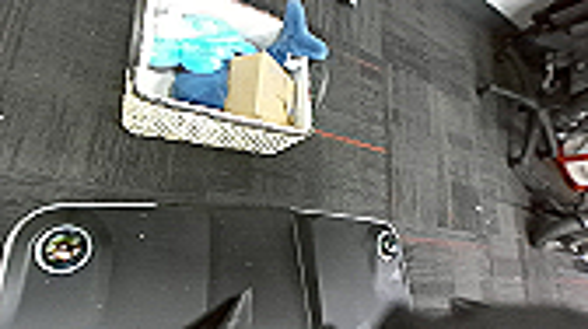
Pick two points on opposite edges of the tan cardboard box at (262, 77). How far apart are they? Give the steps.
Physical size ≈ 13.4 cm
Edge pixels: (257, 118), (265, 55)
Size in pixels = sqrt((265 - 257)^2 + (118 - 55)^2) = 64 px
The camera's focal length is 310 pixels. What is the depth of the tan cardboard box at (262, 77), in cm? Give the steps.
Depth = focal length * physical size / size in pixels = 310 * 13.4 / 64 = 64.9 cm
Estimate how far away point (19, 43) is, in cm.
60.7
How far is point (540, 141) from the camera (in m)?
1.840
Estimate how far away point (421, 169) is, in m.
1.216
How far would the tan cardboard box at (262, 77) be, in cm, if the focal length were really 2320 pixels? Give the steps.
Depth = focal length * physical size / size in pixels = 2320 * 13.4 / 64 = 485.8 cm
